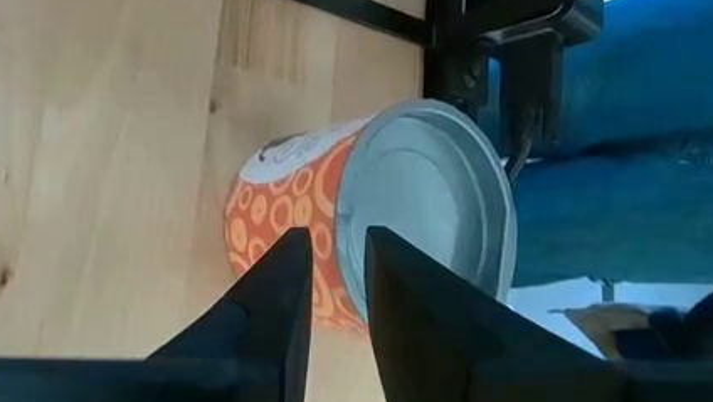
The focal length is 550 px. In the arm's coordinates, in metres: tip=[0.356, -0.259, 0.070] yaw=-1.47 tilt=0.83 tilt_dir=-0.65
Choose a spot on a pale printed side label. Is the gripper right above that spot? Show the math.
Pale printed side label: at (290, 152)
Where the gripper would land: (186, 260)
Gap right in the picture: about 0.015 m
Gap up in the picture: about 0.029 m
Picture right, in the arm's axes = (cos(yaw), sin(yaw)) = (cos(-1.47), sin(-1.47)) = (0.101, -0.995)
Picture up, in the arm's axes = (-sin(yaw), cos(yaw)) = (0.995, 0.101)
Move = gap right * picture right + gap up * picture up = 0.015 * (0.101, -0.995) + 0.029 * (0.995, 0.101) = (0.030, -0.012) m
Target = tip + move = (0.356, -0.259) + (0.030, -0.012) = (0.386, -0.271) m
Length of the move = sqrt(0.030^2 + (-0.012)^2) = 0.032 m
Lined up (within 0.02 m)? 0.032 >= 0.02, so no
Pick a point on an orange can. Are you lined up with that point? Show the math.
Orange can: at (338, 180)
Where the gripper would land: (186, 260)
Gap right in the picture: about 0.009 m
Gap up in the picture: about 0.016 m
Picture right, in the arm's axes = (cos(yaw), sin(yaw)) = (cos(-1.47), sin(-1.47)) = (0.101, -0.995)
Picture up, in the arm's axes = (-sin(yaw), cos(yaw)) = (0.995, 0.101)
Move = gap right * picture right + gap up * picture up = 0.009 * (0.101, -0.995) + 0.016 * (0.995, 0.101) = (0.017, -0.007) m
Target = tip + move = (0.356, -0.259) + (0.017, -0.007) = (0.373, -0.266) m
Length of the move = sqrt(0.017^2 + (-0.007)^2) = 0.018 m
Lined up (within 0.02 m)? 0.018 < 0.02, so yes
